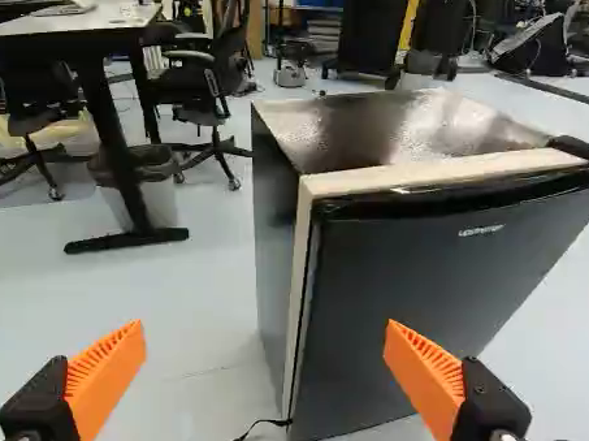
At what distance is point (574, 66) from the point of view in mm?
4990

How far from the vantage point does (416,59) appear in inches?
154.27

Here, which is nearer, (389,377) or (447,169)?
(447,169)

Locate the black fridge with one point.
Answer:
(276, 247)

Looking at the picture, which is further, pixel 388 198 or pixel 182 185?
pixel 182 185

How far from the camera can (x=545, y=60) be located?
4810mm

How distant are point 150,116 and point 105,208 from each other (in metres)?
0.780

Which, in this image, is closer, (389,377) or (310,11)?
(389,377)

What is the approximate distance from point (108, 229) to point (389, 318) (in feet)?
4.954

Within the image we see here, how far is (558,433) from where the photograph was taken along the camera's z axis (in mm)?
899

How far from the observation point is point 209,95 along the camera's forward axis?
1627 mm

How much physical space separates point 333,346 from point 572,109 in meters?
4.542

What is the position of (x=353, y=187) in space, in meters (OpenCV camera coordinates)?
(0.071, -0.038, 0.400)

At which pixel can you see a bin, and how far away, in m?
(144, 181), 1.316 m

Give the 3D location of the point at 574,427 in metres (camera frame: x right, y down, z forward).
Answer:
(0.850, 0.627, 0.920)

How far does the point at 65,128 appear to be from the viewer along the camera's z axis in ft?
7.250

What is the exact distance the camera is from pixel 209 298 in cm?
121.3

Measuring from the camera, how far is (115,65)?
431.8cm

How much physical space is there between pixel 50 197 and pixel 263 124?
5.877 feet
